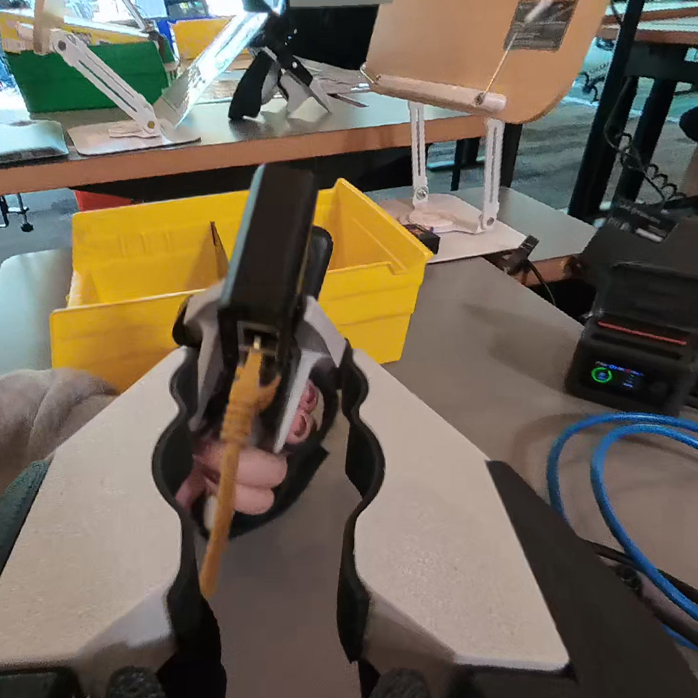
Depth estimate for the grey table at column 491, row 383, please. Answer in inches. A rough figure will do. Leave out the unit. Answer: 18
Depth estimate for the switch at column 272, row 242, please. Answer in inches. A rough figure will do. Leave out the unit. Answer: 6
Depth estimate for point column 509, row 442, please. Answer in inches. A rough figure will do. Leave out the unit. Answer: 15
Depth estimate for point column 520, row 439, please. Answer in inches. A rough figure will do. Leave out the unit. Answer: 15
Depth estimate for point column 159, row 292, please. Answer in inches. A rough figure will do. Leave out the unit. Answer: 22
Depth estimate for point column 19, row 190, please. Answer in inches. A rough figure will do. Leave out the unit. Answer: 25
